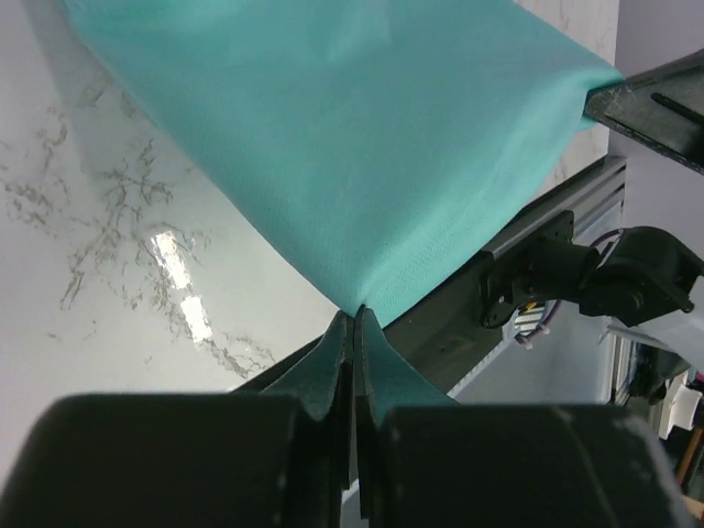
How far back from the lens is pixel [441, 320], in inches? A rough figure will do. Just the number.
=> 16
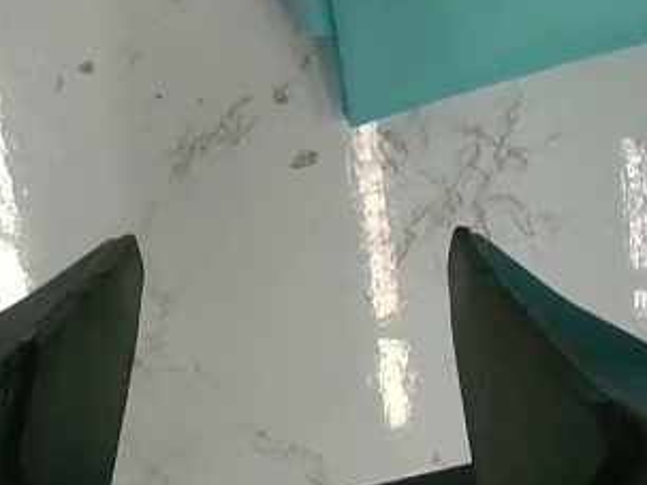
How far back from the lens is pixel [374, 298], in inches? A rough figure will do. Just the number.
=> 13
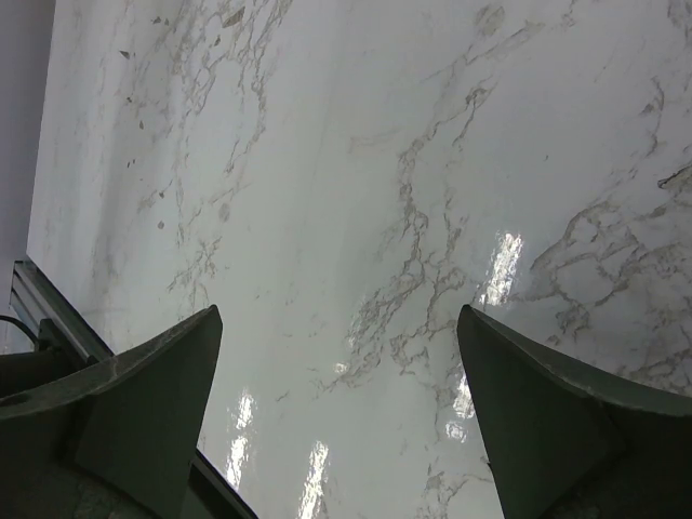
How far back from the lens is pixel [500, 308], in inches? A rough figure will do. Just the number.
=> 6
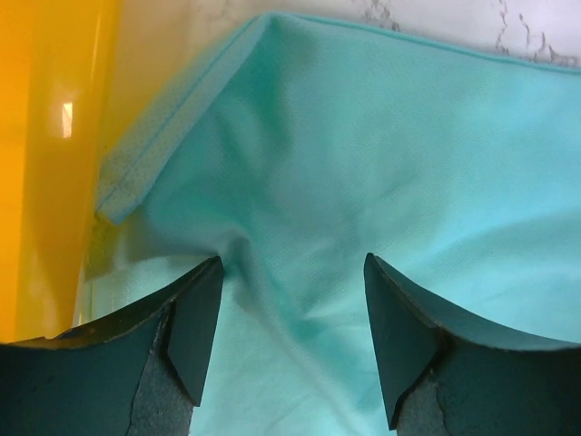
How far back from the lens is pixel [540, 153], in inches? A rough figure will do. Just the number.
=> 6
